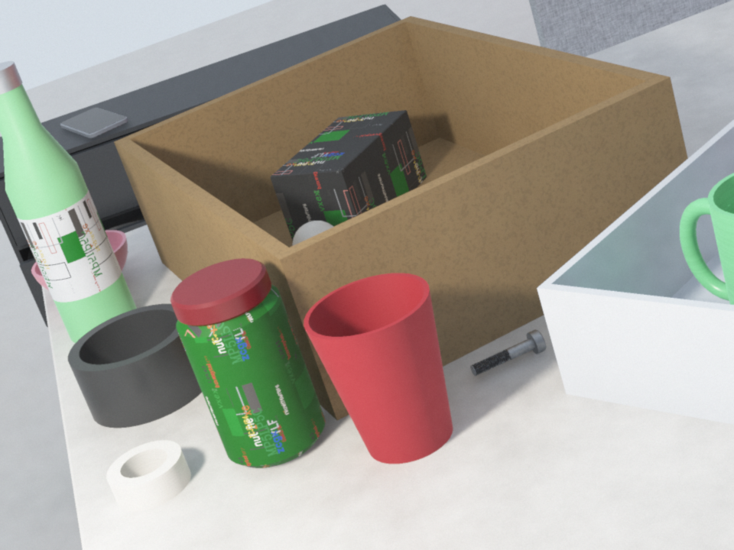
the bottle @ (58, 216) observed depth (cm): 110.0
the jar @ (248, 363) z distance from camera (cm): 84.8
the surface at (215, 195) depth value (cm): 125.3
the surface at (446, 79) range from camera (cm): 125.9
